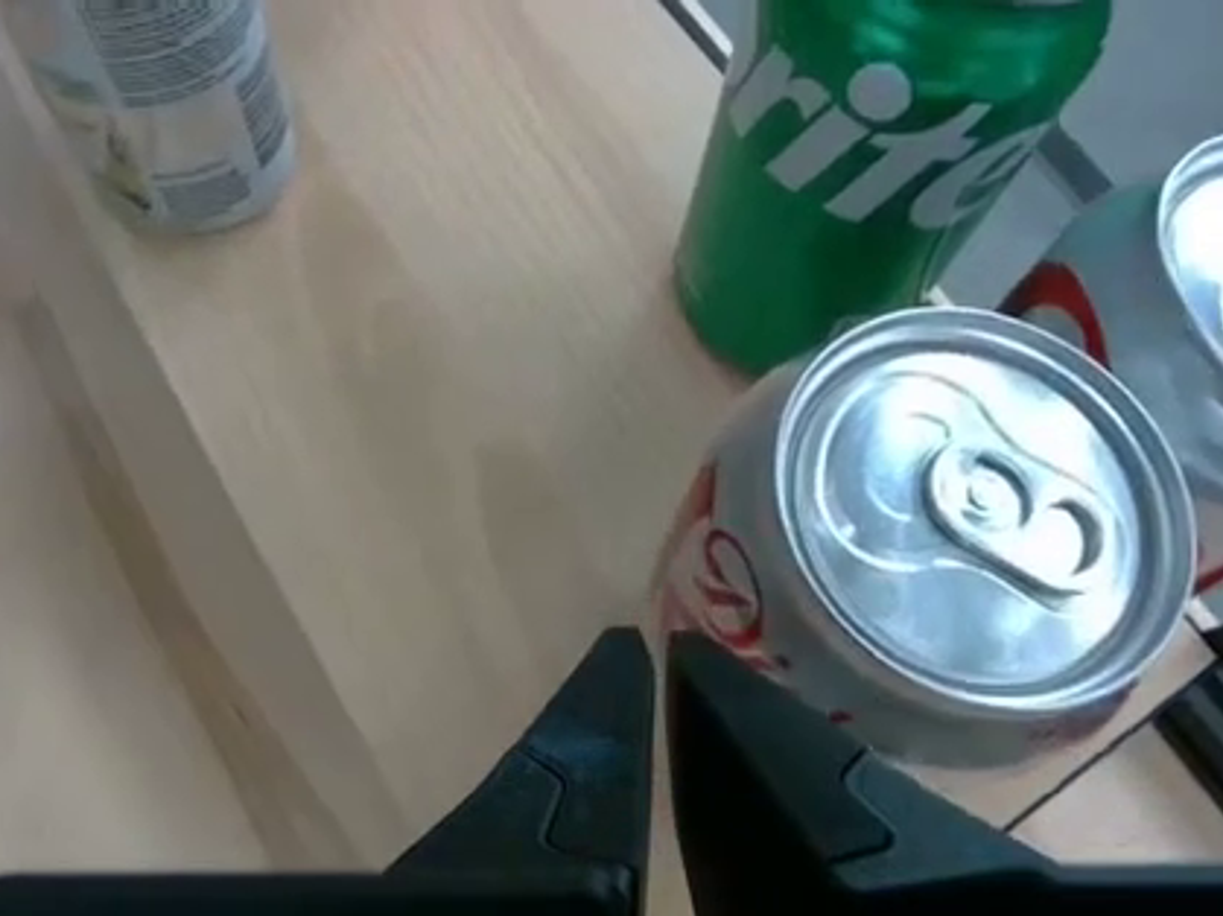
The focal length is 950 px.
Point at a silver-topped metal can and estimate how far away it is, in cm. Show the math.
Location: (932, 541)
Edge pixels: (735, 414), (1161, 652)
Span in the image = sqrt((1161 - 735)**2 + (652 - 414)**2) = 488 px
Physical span ~ 5.8 cm
Depth = focal length * physical span / span in the image = 950 * 5.8 / 488 = 11.3 cm
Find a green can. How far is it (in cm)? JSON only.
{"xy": [894, 97], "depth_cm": 16.5}
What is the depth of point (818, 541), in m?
0.113
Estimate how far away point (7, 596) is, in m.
0.267
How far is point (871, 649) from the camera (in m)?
0.108
